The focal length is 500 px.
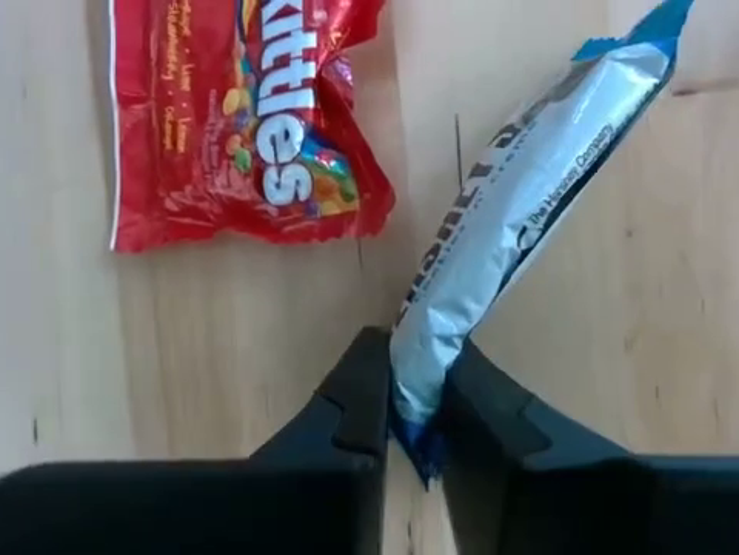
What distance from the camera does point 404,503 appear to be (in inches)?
4.26

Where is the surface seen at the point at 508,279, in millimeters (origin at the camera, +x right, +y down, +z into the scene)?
(23, 0, 84)

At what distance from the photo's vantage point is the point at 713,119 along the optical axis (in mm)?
99

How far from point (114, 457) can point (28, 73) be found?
0.096 m

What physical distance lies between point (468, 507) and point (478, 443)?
1.5cm

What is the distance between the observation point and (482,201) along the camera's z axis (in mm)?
86

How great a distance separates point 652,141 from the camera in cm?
10.1

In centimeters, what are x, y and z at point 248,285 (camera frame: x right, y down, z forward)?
(-2.7, 0.2, 11.4)

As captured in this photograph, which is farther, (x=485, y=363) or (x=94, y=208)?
(x=94, y=208)

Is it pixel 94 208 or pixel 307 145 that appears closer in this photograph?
pixel 307 145

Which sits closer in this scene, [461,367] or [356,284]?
[461,367]

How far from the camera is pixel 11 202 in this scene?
0.123m

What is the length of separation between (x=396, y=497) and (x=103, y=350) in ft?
0.249

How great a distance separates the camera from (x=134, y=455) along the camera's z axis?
0.388 ft

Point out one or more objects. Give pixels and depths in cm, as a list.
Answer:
- light-blue-and-white candy bar (545, 170): 7.9 cm

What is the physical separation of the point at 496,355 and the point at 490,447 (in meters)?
0.038

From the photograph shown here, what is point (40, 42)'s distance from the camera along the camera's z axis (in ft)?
0.401

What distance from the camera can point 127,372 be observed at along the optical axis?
11.8 cm
